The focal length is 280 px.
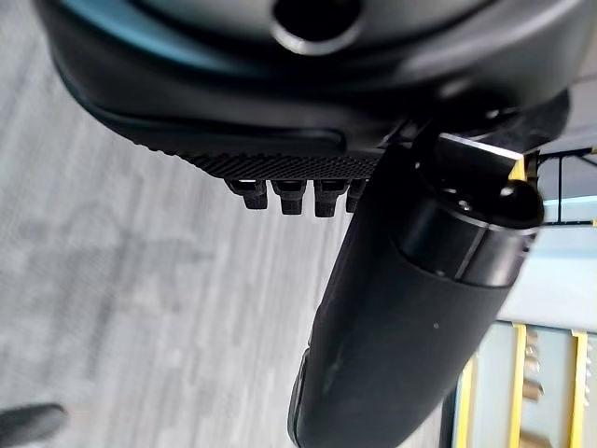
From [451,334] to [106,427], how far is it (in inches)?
29.75

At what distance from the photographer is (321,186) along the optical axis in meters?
0.145

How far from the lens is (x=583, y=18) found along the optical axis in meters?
0.039

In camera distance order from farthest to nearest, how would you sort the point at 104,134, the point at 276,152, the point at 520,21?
the point at 104,134 → the point at 276,152 → the point at 520,21

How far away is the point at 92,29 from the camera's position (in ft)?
0.139

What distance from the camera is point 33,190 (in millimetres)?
472

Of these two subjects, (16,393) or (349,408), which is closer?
(349,408)

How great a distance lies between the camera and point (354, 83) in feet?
0.156

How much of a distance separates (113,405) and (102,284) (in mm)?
248

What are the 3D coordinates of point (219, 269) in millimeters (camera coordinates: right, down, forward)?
(-259, 93, 774)

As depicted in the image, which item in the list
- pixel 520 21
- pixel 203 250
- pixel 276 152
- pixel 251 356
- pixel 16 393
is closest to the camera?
pixel 520 21

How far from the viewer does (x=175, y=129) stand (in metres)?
0.061

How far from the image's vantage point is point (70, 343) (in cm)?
51.1

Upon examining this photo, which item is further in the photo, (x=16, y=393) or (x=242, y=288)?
(x=242, y=288)

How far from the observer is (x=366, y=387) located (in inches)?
2.72

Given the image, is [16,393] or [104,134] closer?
[16,393]

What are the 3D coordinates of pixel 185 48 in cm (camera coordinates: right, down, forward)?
(-2.1, -3.0, 4.5)

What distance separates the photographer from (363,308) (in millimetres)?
62

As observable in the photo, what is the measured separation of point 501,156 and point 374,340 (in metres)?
0.046

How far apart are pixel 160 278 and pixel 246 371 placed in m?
0.404

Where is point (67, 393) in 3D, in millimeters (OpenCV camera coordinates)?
(-447, 286, 506)

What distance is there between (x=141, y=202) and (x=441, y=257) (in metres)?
0.687

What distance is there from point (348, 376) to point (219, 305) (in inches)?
30.43
